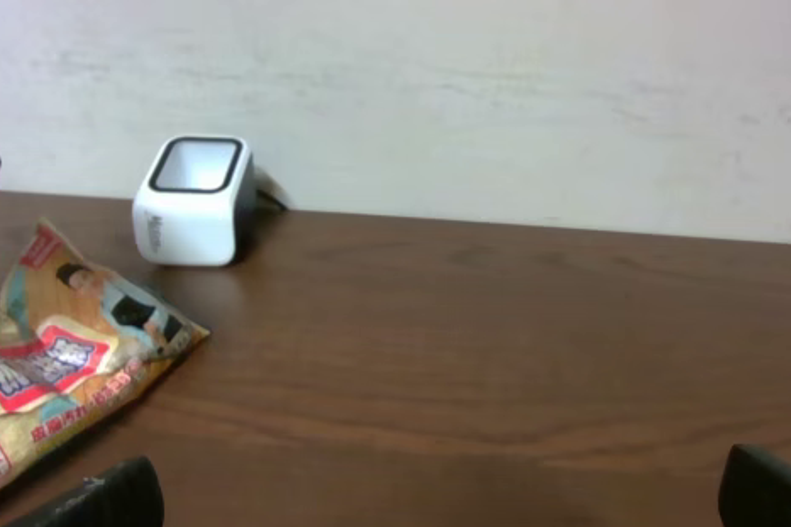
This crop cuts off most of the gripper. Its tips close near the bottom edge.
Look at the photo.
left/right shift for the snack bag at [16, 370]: left: 23.1 cm
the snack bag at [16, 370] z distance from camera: 30.1 cm
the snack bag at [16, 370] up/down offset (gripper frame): down: 8.8 cm
